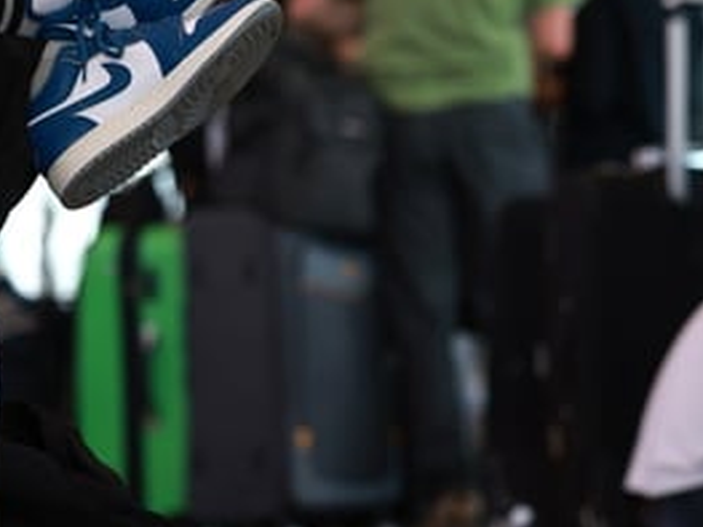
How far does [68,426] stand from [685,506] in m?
3.52

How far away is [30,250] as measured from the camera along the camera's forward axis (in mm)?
18088

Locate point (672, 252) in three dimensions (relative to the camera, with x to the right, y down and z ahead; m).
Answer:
(0.63, -0.02, 10.39)

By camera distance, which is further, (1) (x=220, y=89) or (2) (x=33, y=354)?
(2) (x=33, y=354)

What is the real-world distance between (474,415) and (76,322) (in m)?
1.74

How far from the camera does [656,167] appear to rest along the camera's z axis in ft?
34.4

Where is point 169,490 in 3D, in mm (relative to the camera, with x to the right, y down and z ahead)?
(-405, 506, 11819)

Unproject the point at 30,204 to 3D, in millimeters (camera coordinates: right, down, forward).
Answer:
(-1015, -186, 16758)

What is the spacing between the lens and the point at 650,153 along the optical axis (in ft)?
38.7

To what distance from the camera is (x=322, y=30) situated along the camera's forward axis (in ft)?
42.2

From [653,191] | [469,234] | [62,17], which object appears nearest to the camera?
[62,17]

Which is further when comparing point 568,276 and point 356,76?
point 356,76

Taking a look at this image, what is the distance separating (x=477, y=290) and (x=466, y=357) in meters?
0.78

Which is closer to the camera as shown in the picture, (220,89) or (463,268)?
(220,89)

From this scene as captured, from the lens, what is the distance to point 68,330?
1224 centimetres

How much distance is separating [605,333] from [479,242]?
183 centimetres

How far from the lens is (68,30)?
524cm

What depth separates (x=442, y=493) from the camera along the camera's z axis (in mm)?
12157

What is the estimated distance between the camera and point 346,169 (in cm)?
1210

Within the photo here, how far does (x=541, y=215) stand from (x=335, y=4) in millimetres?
1777

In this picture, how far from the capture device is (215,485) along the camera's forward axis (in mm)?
11849

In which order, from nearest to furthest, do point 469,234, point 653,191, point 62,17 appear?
point 62,17 → point 653,191 → point 469,234

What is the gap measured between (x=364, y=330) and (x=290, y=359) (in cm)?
30
